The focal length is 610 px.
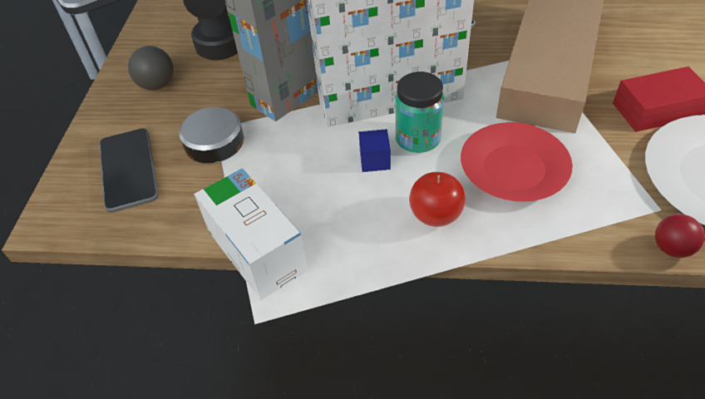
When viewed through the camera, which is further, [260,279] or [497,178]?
[497,178]

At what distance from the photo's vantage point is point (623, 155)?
0.81m

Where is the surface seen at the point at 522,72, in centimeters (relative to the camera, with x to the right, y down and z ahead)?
(23.4, -17.4, 83.9)

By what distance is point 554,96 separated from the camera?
0.81m

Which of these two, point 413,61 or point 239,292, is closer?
point 413,61

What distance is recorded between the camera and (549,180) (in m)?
0.78

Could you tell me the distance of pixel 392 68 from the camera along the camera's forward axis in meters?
0.82

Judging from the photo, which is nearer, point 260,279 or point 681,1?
point 260,279

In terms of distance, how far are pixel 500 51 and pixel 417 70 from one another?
0.667 ft

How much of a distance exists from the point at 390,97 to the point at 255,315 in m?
0.36

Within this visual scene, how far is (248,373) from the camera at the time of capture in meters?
1.30

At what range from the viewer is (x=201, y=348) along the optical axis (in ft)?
4.41

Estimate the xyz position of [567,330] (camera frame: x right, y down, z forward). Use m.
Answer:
(0.466, 0.284, 1.323)

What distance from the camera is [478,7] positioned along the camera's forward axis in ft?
3.43

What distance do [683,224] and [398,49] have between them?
40.0 cm

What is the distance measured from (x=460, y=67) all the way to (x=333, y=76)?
181 millimetres

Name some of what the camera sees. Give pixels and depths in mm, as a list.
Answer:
- phone (127, 170): 830 mm
- can (211, 135): 826 mm
- box (253, 233): 664 mm

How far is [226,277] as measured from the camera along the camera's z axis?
1460 mm
